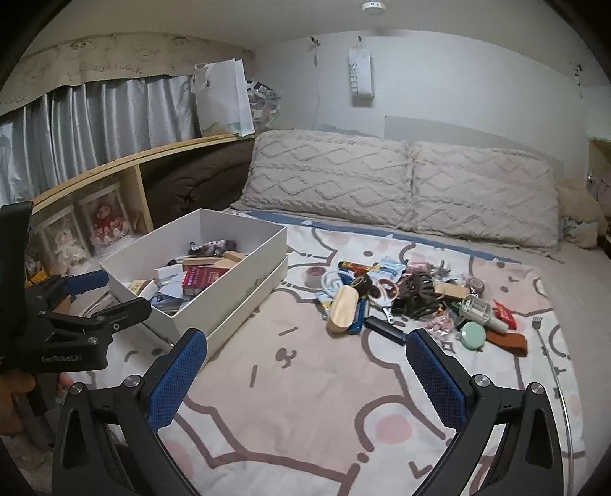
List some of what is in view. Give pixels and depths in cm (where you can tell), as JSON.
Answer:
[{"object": "brown strap", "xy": [509, 340]}, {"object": "black bar", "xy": [385, 329], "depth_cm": 35.3}, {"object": "tape roll", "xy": [315, 274], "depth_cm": 48.7}, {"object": "mint round case", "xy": [473, 334], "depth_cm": 30.8}, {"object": "tan oval case", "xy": [341, 309], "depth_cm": 37.1}]

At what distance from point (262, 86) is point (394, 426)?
1.290 m

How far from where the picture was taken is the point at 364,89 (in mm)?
931

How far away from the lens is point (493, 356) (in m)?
0.273

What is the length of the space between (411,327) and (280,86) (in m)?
1.490

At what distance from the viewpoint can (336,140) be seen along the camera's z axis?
2.718 feet

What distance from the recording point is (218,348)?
1.103ft

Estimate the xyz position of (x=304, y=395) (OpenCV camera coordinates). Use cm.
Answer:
(-0.4, 16.9, 26.6)

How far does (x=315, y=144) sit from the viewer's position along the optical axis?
2.755 ft

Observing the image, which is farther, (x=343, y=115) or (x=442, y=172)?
(x=343, y=115)

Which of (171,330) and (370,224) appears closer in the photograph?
(171,330)

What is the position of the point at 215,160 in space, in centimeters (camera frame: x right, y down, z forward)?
(-33.8, -37.9, 76.9)

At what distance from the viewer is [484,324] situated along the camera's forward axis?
1.032 feet

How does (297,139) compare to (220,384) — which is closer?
(220,384)

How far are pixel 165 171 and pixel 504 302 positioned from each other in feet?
3.759

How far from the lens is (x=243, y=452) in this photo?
19.2 centimetres

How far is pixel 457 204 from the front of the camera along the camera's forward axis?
26.64 inches

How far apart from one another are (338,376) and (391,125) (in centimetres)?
124.3
